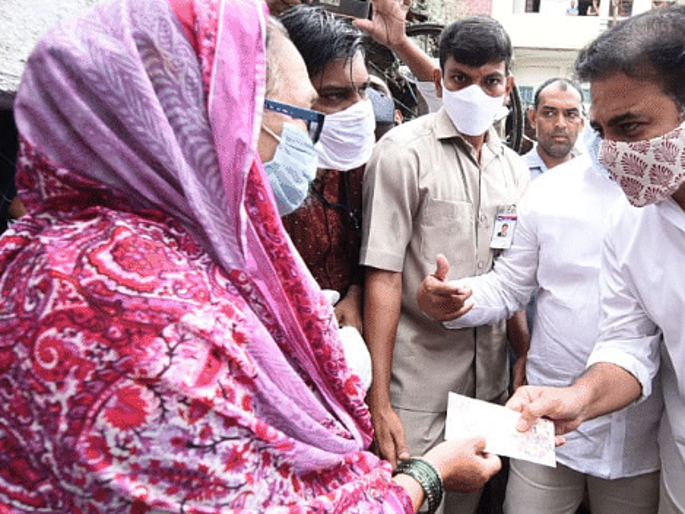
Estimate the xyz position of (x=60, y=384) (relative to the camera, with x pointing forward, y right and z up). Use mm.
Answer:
(1152, -414, -199)

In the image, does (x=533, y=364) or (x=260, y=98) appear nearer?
(x=260, y=98)

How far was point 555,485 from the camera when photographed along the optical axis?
2.49 m

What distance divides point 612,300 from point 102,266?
1.51m

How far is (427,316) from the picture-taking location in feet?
8.45

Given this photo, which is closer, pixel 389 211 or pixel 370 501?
pixel 370 501

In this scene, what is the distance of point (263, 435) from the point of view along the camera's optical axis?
1.21 m

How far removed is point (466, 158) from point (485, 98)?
25 centimetres

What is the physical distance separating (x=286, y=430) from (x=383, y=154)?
1459 mm

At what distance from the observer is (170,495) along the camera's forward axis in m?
1.12

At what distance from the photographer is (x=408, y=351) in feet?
8.55

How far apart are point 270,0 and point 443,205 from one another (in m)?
1.26

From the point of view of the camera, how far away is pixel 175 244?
1307 mm

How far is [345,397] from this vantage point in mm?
1565

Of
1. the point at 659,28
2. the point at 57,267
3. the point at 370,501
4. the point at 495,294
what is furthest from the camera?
the point at 495,294

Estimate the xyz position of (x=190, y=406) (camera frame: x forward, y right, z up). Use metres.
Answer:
(1.13, -0.22, -0.24)

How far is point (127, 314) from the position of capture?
1.15 meters

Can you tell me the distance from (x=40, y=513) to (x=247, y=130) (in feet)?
2.51

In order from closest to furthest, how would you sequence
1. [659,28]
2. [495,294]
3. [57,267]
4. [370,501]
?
[57,267], [370,501], [659,28], [495,294]

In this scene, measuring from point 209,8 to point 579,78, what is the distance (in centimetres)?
119

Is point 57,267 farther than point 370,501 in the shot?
No

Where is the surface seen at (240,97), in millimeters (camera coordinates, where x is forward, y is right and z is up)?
(1414, -180, 313)

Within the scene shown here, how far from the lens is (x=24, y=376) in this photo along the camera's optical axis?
47.2 inches
